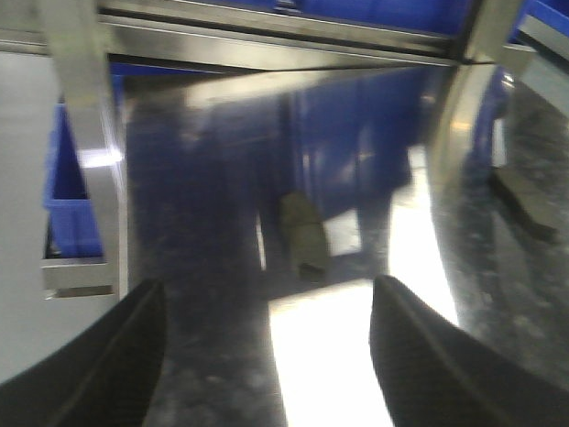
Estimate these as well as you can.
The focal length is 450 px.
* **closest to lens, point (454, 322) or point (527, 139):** point (454, 322)
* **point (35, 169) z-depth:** 1.35 m
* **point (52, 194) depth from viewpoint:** 0.86 m
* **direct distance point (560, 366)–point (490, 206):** 0.18 m
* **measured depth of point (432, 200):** 0.49 m
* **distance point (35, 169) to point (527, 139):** 1.31 m
